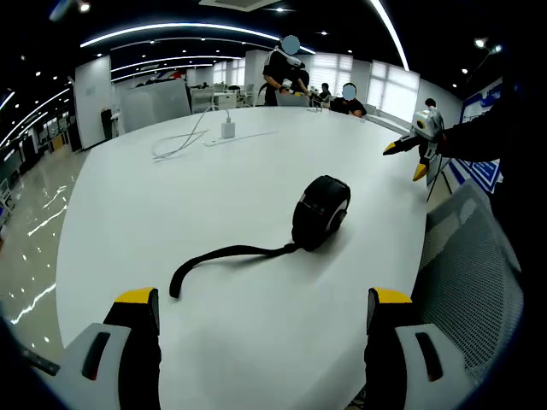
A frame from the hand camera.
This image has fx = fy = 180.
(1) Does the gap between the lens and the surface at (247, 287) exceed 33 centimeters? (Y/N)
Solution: N
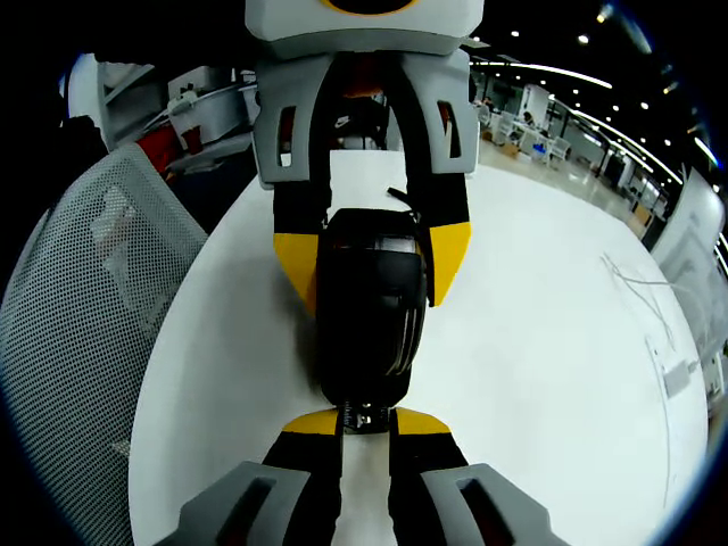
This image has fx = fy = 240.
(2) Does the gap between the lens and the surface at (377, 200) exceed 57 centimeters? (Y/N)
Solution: N
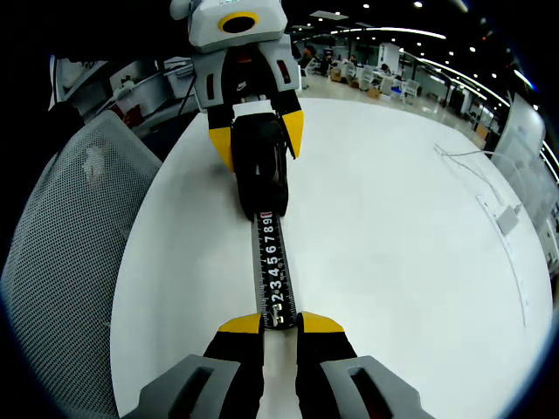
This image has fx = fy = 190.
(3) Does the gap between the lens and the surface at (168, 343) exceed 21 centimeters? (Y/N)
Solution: N
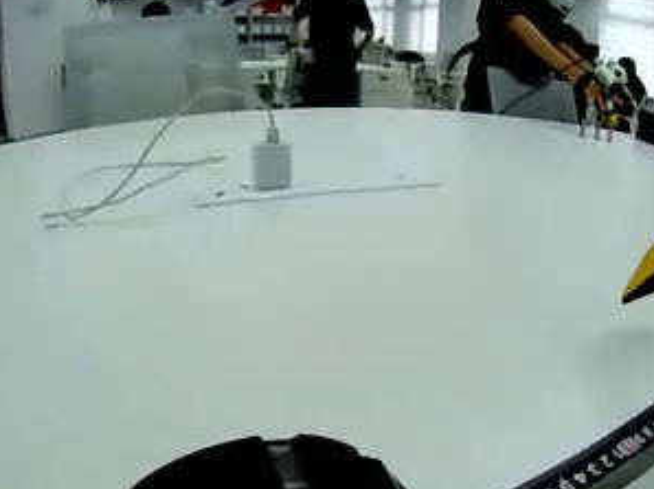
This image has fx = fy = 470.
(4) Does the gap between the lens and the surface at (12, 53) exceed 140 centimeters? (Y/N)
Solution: Y
